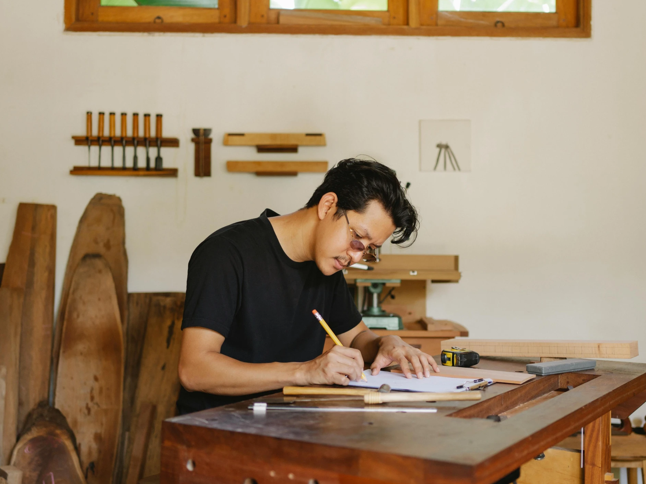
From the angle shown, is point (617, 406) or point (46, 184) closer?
point (617, 406)

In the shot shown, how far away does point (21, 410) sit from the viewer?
3.21m

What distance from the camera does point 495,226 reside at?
3459mm

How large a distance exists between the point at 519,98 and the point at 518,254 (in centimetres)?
87

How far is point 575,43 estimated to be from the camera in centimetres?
349

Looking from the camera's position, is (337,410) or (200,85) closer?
(337,410)

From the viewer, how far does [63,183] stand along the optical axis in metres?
3.52

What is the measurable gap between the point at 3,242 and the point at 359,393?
2.80 meters

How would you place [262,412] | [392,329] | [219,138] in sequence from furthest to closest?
[219,138] → [392,329] → [262,412]

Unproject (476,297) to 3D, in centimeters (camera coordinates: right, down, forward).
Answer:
(85, 30, 345)

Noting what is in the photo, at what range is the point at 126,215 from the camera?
3.51m

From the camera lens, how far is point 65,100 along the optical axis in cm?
356

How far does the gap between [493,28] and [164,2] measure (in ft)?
6.13

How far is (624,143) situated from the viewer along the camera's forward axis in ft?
11.3

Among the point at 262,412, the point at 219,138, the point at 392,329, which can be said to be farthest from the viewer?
the point at 219,138

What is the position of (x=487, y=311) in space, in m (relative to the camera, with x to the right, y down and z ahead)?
(0.91, 0.38, 3.44)

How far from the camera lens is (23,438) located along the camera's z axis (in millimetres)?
3118

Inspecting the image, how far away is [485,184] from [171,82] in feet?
6.00

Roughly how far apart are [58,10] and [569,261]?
3.15 m

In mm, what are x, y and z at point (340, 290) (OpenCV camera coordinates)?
(59, 165, 2130)

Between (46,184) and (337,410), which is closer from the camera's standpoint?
(337,410)

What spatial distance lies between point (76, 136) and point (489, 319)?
8.11 feet

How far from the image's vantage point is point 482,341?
2042 millimetres
